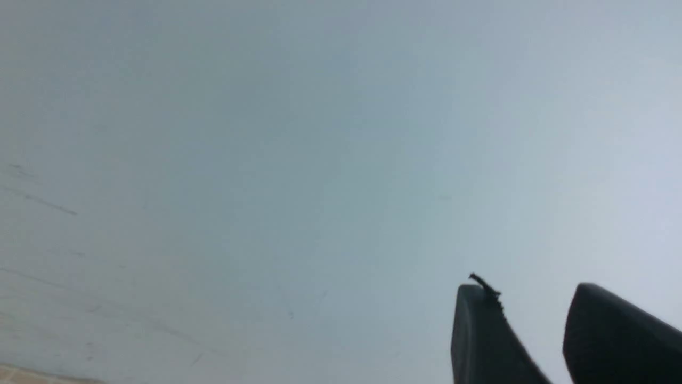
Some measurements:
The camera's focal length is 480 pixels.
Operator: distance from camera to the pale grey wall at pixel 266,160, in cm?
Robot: About 37 centimetres.
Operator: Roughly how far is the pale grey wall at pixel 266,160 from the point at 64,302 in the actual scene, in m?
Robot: Somewhere around 0.22 metres.
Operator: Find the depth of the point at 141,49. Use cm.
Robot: 32 centimetres.
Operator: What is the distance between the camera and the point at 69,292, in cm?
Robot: It's about 41 centimetres away.
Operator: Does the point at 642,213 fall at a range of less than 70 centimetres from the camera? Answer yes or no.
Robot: Yes.
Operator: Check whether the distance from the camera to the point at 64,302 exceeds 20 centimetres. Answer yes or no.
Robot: Yes.
